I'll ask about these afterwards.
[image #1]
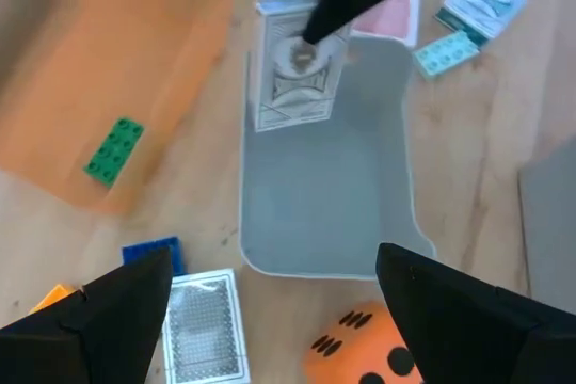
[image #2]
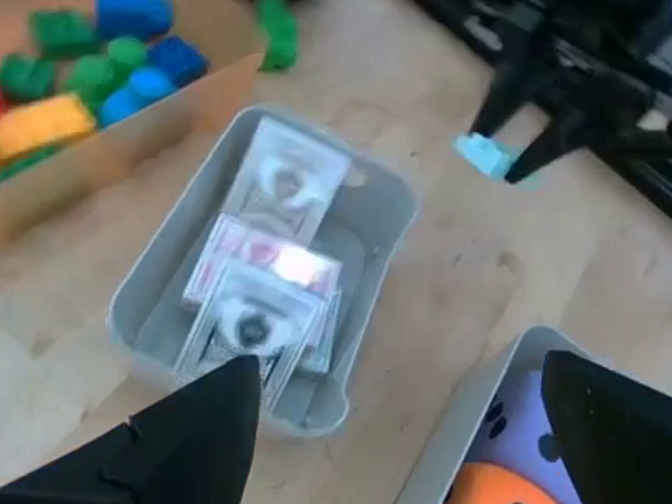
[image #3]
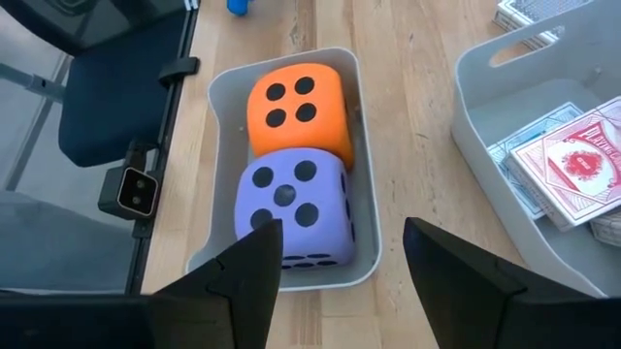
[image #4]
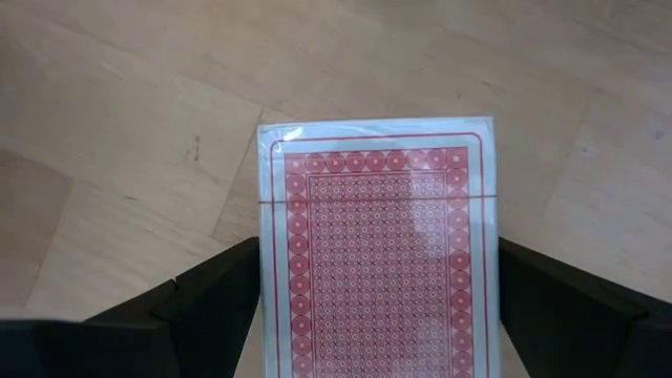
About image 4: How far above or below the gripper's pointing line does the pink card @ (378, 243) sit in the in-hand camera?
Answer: About 0.010 metres up.
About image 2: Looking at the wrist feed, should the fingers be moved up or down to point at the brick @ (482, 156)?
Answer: Shift up.
